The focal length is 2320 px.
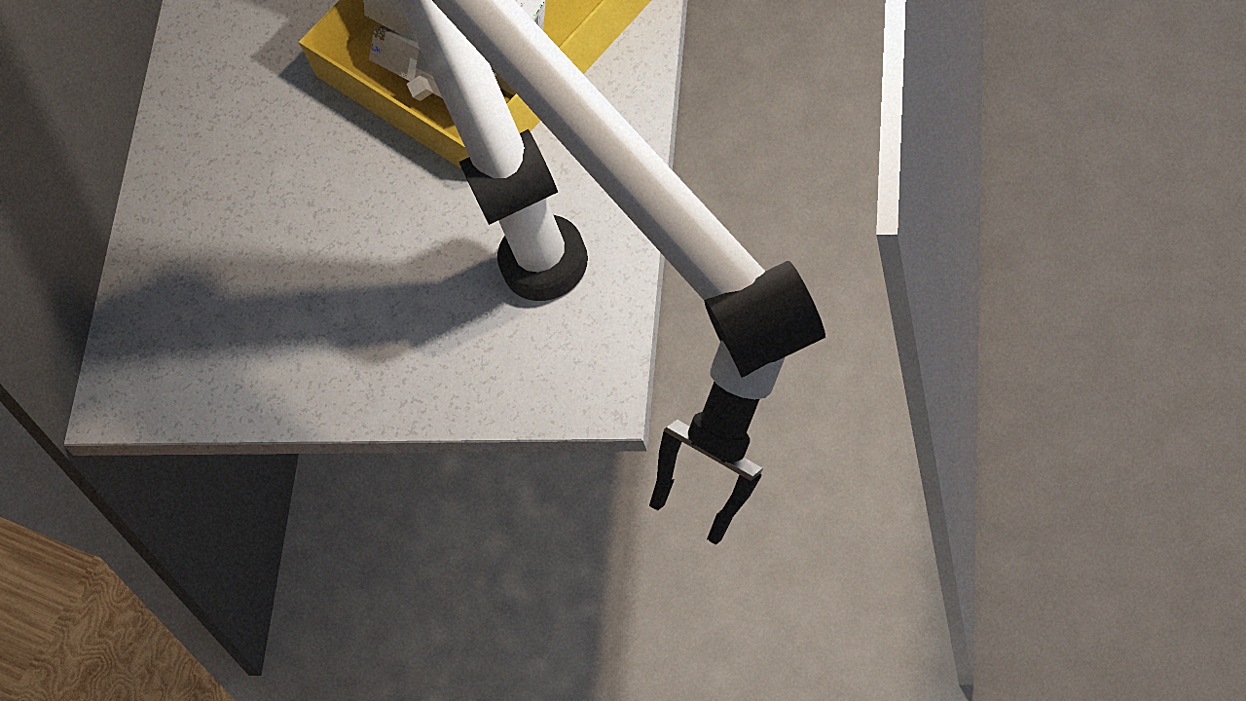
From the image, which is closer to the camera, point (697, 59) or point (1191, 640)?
point (1191, 640)

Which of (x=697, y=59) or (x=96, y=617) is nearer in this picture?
(x=96, y=617)

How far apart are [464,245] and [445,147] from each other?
0.427 ft

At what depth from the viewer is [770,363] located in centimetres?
216.3

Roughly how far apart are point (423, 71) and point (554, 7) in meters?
0.205

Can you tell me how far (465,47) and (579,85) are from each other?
0.876 feet

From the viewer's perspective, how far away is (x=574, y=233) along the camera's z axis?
2778mm

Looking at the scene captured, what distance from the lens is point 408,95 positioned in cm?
296.7

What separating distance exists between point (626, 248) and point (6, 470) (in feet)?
4.536

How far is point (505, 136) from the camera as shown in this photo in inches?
101.07

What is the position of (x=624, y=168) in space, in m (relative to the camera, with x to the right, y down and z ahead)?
(0.001, -0.172, 2.207)

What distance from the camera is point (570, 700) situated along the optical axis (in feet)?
10.937

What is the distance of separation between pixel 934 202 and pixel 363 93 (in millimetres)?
751

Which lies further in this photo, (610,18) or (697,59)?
(697,59)

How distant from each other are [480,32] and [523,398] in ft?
1.884

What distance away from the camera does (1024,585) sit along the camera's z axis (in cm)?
328.7

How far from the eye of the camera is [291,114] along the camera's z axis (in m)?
2.992

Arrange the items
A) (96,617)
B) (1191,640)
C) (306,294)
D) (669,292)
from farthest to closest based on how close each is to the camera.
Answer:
(669,292), (1191,640), (306,294), (96,617)

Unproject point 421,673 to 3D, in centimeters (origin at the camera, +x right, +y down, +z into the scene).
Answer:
(-29.6, 47.2, 339.9)

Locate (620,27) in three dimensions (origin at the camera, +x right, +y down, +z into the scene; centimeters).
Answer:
(-0.3, -40.9, 294.6)

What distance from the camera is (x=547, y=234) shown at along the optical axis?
106.66 inches

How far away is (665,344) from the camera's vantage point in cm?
359.0

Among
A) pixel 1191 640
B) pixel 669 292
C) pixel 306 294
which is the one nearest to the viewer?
pixel 306 294
